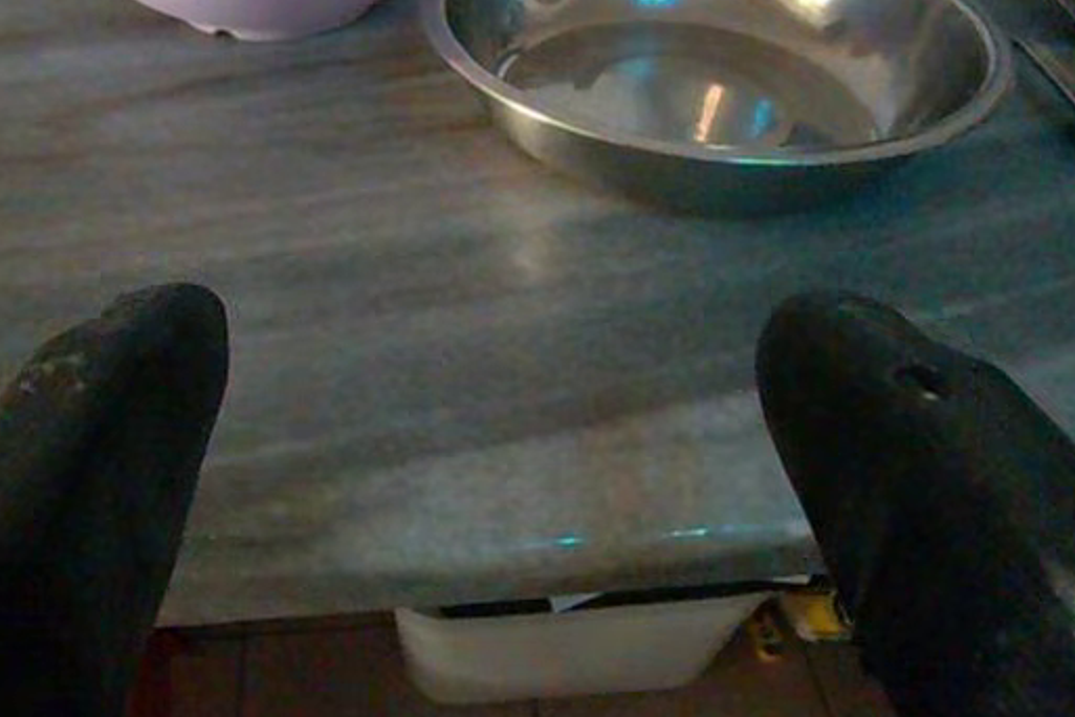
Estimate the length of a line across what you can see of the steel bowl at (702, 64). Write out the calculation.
Actual size ≈ 12.6 cm
Endpoints: (437, 49), (1008, 82)
Apparent size = √((1008 - 437)² + (82 - 49)²) = 572 px
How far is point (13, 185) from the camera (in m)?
0.205
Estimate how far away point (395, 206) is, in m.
0.195
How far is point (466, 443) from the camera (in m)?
0.148
